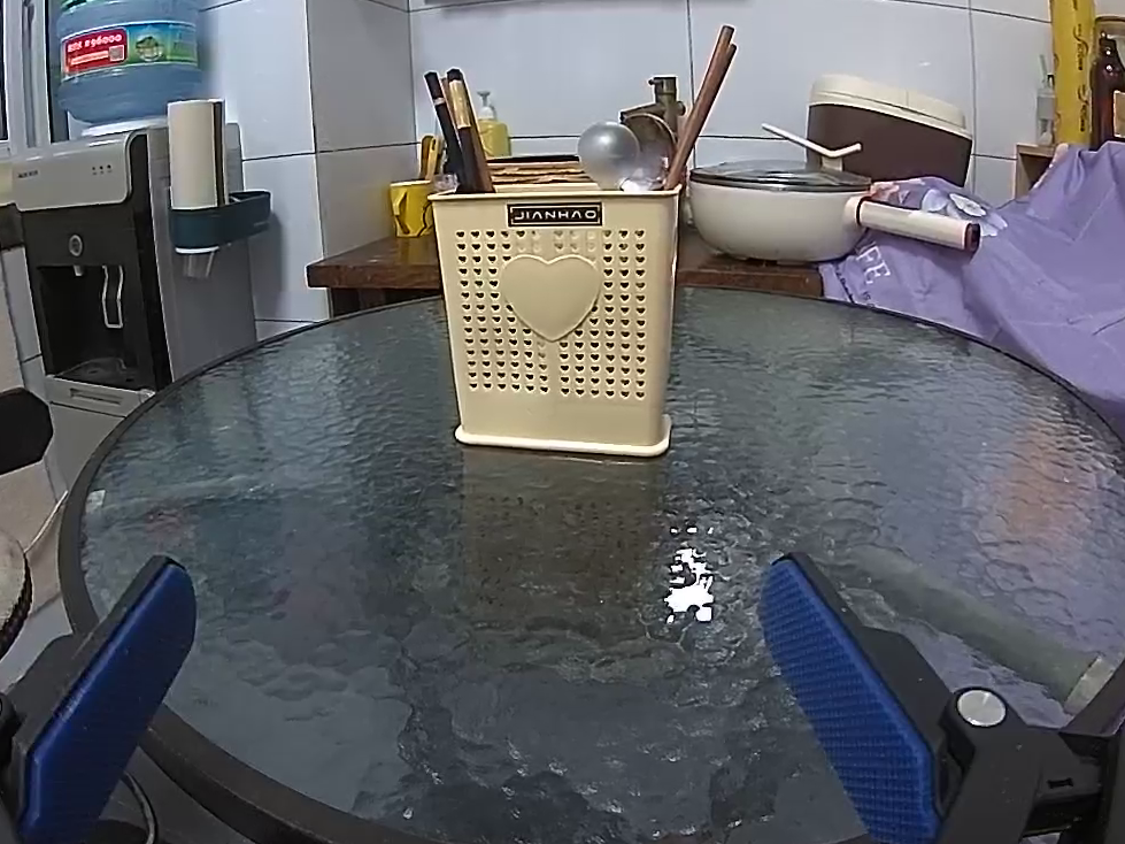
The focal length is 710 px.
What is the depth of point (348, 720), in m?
0.231
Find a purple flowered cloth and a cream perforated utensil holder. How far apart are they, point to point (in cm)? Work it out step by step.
Purple flowered cloth: at (1079, 289), depth: about 65.3 cm
Cream perforated utensil holder: at (555, 278), depth: about 40.0 cm
Difference in the image plane: about 72.3 cm
Depth difference = 65.3 - 40.0 = 25.3 cm
Straight-line distance = sqrt(difference in the image plane^2 + depth difference^2) = sqrt(72.3^2 + 25.3^2) = 76.6 cm
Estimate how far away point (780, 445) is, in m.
0.421
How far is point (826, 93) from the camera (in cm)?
104.3
